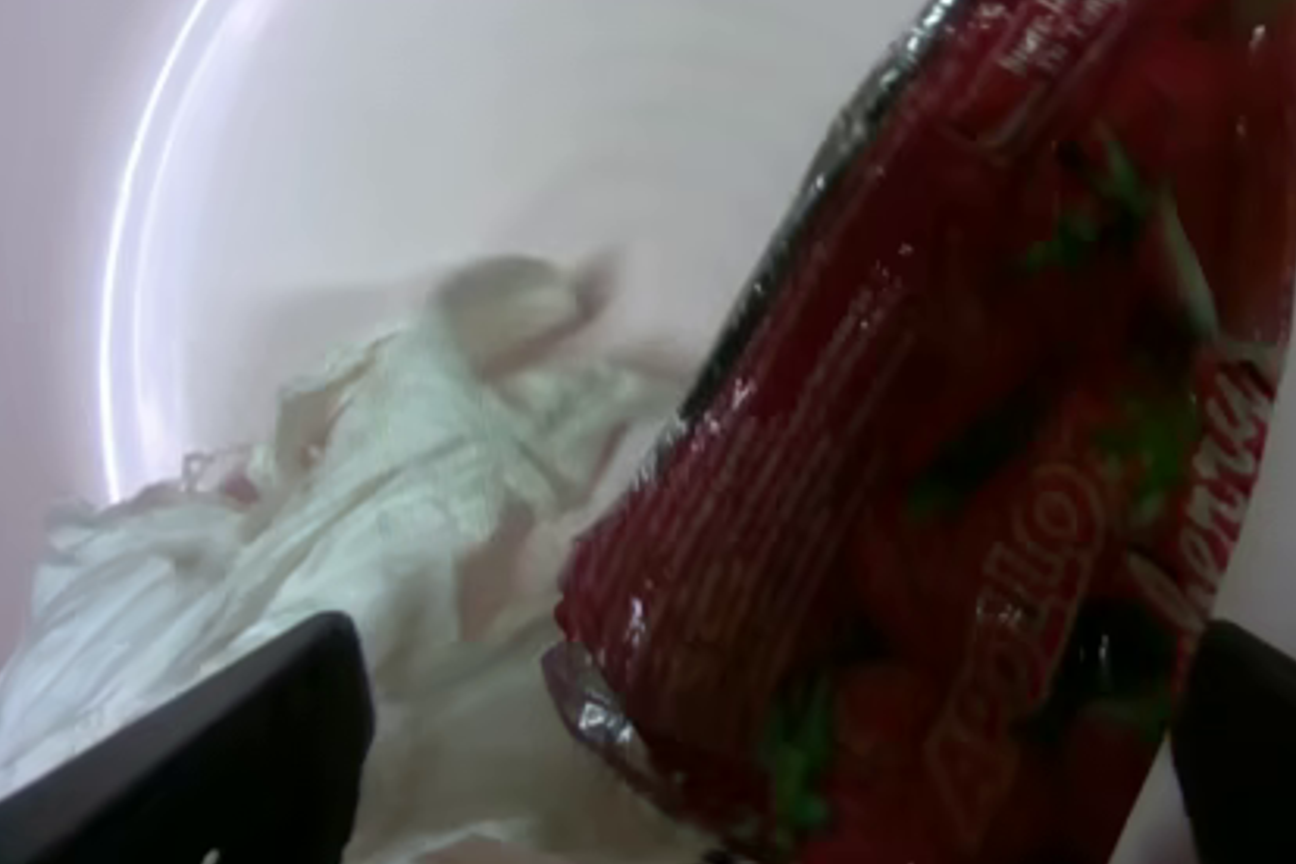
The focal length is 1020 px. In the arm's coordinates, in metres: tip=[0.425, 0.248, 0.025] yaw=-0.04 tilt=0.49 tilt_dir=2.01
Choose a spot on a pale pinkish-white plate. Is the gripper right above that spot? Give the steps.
Pale pinkish-white plate: pixel (439, 4)
Spot straight below the gripper: (765, 672)
Offset right in the image ≈ -0.052 m
Offset up in the image ≈ 0.074 m
Image right, in the arm's axes = (cos(yaw), sin(yaw)) = (cos(-0.04), sin(-0.04)) = (0.999, -0.040)
Image up, in the arm's axes = (-sin(yaw), cos(yaw)) = (0.040, 0.999)
Move = offset right × image right + offset up × image up = -0.052 × (0.999, -0.040) + 0.074 × (0.040, 0.999) = (-0.049, 0.076) m
Target = tip + move = (0.425, 0.248) + (-0.049, 0.076) = (0.376, 0.324) m
Distance to move = √((-0.049)² + 0.076²) = 0.090 m
Lined up (within 0.02 m)? 0.090 ≥ 0.02, so no
